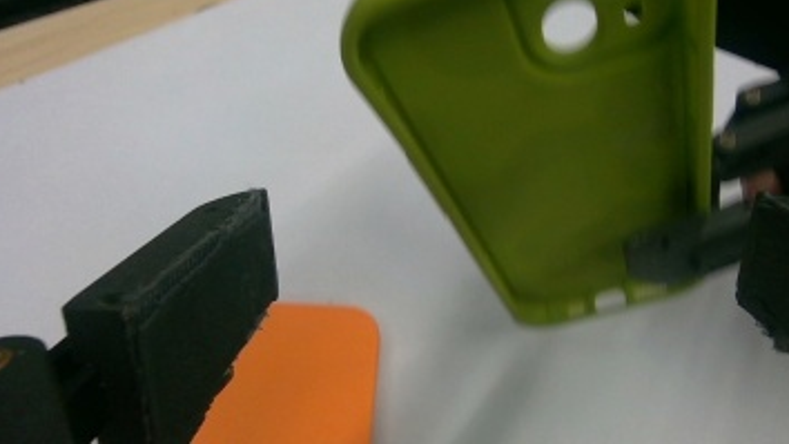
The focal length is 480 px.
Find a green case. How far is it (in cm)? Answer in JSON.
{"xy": [549, 119], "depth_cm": 13.1}
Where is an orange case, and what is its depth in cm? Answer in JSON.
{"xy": [293, 378], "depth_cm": 18.5}
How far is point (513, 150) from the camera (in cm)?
13.6
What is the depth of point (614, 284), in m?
0.182
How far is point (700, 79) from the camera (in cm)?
12.3
